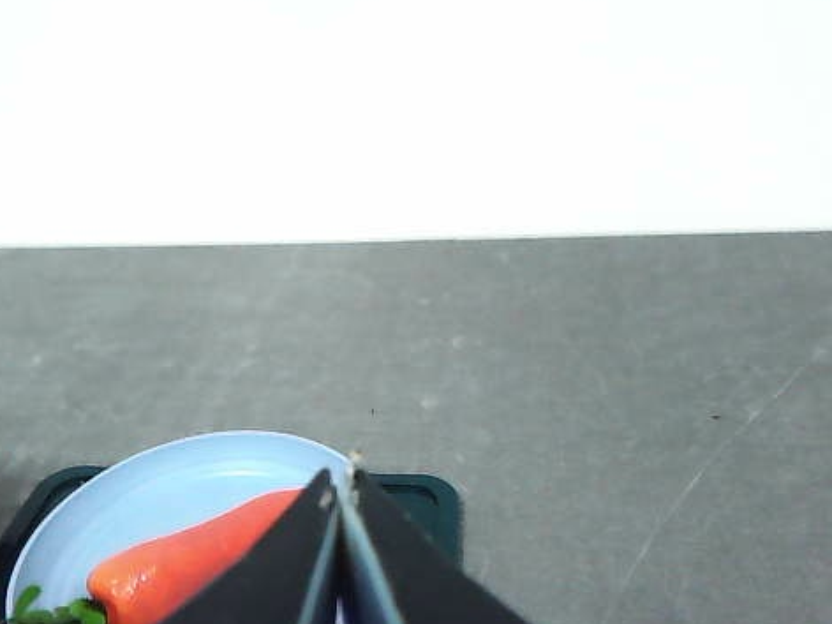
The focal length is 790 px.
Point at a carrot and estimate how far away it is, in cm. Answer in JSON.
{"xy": [152, 577], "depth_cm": 38.7}
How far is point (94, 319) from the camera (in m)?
0.707
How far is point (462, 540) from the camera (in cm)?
44.4
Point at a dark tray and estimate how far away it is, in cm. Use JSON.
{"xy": [429, 501], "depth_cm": 46.7}
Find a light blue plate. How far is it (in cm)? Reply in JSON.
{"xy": [178, 483], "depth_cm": 48.4}
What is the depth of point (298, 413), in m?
0.562
